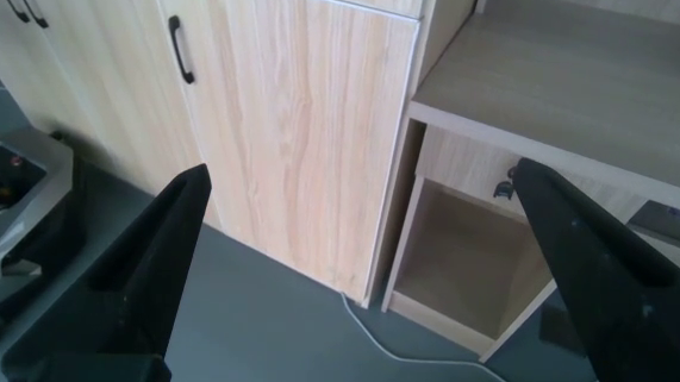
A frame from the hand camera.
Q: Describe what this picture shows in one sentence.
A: Two black gripper fingers are seen in front of light wooden cabinets and a desk with an open compartment, with a pale cable lying on the grey floor.
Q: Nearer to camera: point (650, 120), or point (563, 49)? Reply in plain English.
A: Point (650, 120), by the look of it.
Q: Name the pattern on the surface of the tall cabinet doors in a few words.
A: Light wood grain
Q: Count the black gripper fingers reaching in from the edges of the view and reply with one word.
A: Two
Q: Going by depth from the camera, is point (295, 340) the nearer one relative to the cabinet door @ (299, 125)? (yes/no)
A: no
